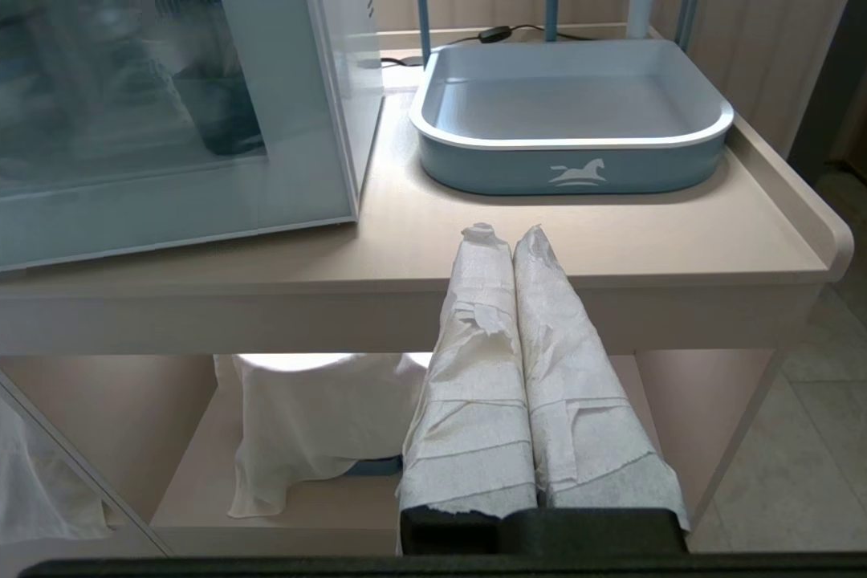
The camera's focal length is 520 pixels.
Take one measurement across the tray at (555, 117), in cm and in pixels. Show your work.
Physical span ~ 33.4 cm
Endpoints: (413, 122), (733, 113)
Span in pixels = sqrt((733 - 413)**2 + (122 - 113)**2) = 320 px
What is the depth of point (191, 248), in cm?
49.7
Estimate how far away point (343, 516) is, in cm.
80.5
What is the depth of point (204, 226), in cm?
48.9
